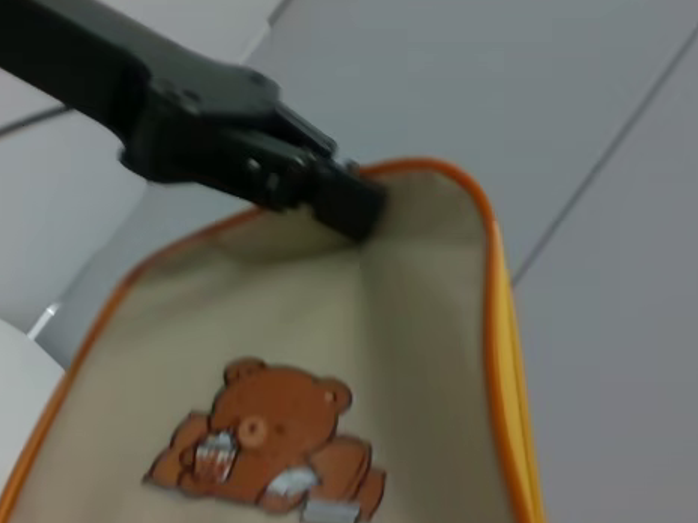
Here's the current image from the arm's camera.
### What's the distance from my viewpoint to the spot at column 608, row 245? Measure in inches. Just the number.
23.6

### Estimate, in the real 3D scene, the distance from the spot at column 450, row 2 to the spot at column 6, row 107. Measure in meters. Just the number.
0.379

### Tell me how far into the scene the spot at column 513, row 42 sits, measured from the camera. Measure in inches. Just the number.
28.2

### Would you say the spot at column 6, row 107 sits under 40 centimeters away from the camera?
no

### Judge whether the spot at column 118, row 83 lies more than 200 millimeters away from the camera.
yes

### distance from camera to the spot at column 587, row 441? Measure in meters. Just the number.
0.547

